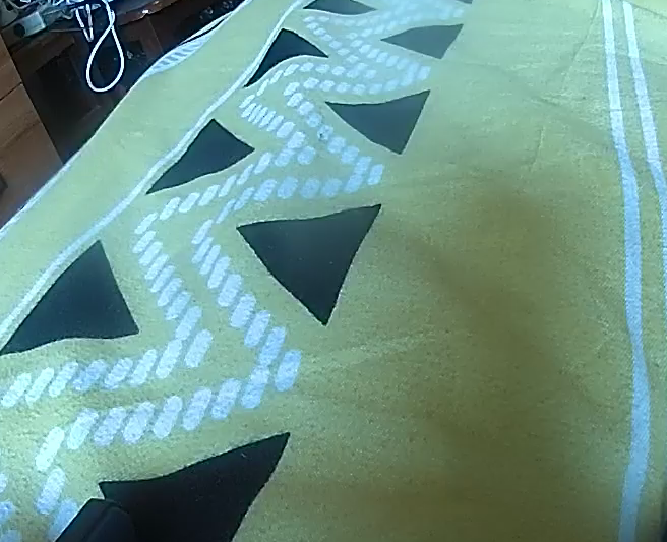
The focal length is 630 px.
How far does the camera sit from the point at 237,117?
0.605 ft

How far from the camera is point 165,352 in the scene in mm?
117

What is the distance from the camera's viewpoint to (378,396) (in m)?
0.107

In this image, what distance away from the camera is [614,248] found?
0.438 ft

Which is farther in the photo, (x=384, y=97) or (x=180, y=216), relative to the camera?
(x=384, y=97)

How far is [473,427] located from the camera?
102 millimetres

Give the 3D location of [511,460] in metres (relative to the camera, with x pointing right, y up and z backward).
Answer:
(0.030, -0.032, -0.098)

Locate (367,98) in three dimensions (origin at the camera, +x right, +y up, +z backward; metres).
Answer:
(0.010, 0.055, -0.192)

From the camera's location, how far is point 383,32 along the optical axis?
237mm

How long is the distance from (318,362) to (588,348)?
53 millimetres

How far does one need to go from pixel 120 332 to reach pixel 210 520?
1.81 inches

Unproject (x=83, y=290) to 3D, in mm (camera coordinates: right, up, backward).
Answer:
(-56, -3, -132)

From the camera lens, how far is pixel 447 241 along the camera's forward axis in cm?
13.7

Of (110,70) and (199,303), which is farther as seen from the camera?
(110,70)

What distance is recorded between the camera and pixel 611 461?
9.8 centimetres

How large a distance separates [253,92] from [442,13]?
0.102 metres

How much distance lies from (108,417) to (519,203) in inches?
4.12

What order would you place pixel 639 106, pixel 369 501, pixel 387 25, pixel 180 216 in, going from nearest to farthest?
pixel 369 501, pixel 180 216, pixel 639 106, pixel 387 25

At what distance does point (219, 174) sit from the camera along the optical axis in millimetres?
160

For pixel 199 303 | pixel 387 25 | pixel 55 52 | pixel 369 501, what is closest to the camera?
pixel 369 501

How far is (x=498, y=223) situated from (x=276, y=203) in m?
0.053

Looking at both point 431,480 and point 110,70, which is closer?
point 431,480

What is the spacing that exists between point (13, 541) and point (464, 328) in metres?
0.095
